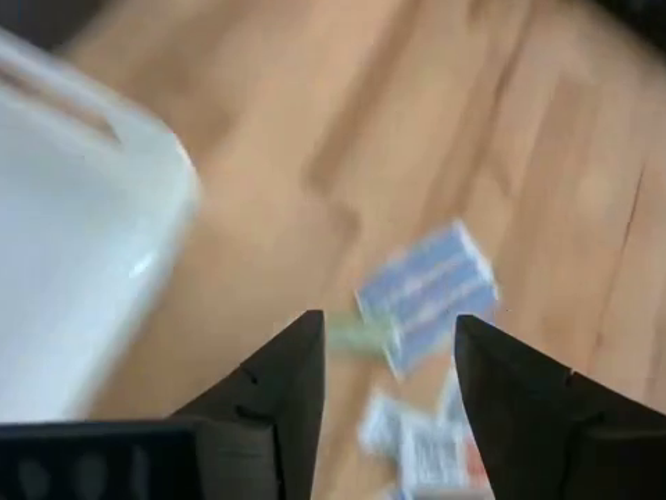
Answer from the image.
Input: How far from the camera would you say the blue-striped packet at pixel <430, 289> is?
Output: approximately 262 millimetres
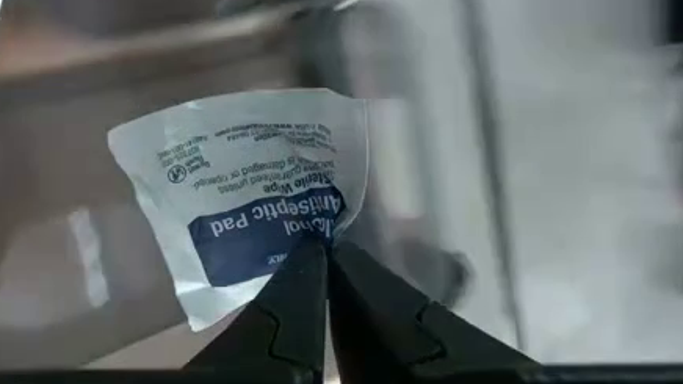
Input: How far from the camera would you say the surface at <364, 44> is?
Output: approximately 293 millimetres
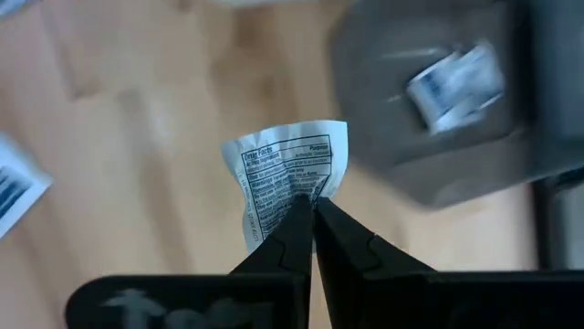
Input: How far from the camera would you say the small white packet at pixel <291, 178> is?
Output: approximately 121 millimetres
